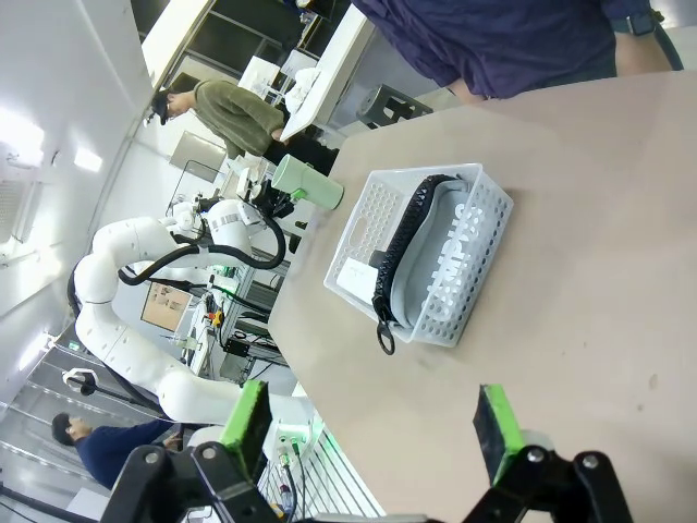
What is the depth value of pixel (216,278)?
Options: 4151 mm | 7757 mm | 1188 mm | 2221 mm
2221 mm
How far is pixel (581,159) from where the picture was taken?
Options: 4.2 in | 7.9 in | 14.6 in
14.6 in
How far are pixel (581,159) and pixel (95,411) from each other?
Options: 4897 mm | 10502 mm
4897 mm
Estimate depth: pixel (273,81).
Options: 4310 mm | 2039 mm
4310 mm
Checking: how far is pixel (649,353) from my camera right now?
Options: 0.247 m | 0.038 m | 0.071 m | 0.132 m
0.247 m
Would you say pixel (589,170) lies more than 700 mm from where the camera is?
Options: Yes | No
No
